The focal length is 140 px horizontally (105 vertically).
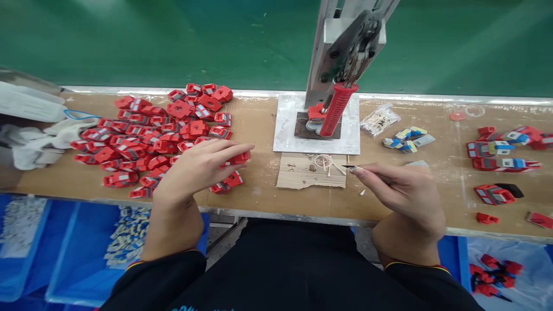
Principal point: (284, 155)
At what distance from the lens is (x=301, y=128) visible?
29.8 cm

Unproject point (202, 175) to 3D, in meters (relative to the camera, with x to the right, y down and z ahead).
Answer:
(-0.112, 0.036, 0.185)

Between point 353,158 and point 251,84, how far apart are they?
0.383m

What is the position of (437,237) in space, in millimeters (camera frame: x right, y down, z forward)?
(206, 143, 181)

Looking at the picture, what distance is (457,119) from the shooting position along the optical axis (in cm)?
32.5

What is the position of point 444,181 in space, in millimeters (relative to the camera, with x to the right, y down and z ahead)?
(365, 77, 306)

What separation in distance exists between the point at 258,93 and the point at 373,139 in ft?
1.104

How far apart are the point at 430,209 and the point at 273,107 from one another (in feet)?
1.238

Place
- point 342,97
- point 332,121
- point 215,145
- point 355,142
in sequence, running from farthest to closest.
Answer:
1. point 355,142
2. point 215,145
3. point 332,121
4. point 342,97

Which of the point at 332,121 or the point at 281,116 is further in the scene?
the point at 281,116

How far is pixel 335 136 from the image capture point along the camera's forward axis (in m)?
0.286

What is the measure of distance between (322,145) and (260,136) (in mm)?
159

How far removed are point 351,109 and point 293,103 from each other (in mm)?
143

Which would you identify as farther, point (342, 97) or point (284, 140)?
point (284, 140)

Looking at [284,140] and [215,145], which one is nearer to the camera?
[215,145]

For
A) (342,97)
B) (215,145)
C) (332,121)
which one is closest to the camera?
(342,97)

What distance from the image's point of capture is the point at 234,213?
12.67 inches

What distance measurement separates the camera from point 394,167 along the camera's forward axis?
15.9 centimetres

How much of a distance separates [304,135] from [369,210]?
10.49 inches

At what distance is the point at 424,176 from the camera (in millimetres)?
143

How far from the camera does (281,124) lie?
33.1 centimetres

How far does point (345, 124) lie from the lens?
321 mm

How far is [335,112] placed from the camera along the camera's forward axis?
161 mm
